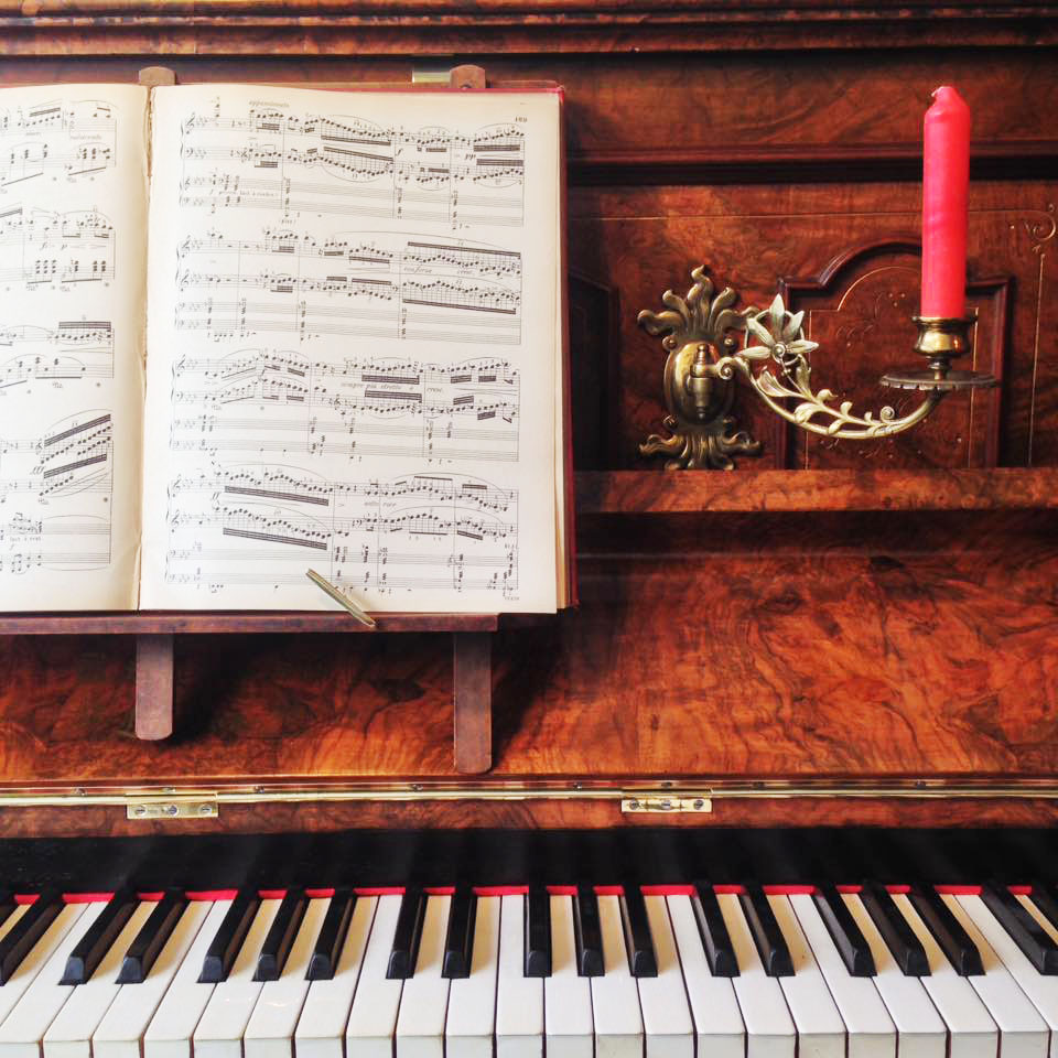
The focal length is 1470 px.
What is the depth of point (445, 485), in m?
0.847
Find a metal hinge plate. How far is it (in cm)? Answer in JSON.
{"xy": [172, 808], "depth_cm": 85.2}
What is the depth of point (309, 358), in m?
0.847
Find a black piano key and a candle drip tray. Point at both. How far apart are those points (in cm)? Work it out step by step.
Black piano key: at (229, 937), depth: about 80.8 cm
Candle drip tray: at (938, 380), depth: about 80.1 cm
Difference in the image plane: about 49.5 cm
Depth difference = 80.8 - 80.1 = 0.7 cm
Distance = sqrt(difference in the image plane^2 + depth difference^2) = sqrt(49.5^2 + 0.7^2) = 49.5 cm
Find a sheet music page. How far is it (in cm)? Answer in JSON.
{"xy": [353, 349], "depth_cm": 85.0}
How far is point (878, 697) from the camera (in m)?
0.891
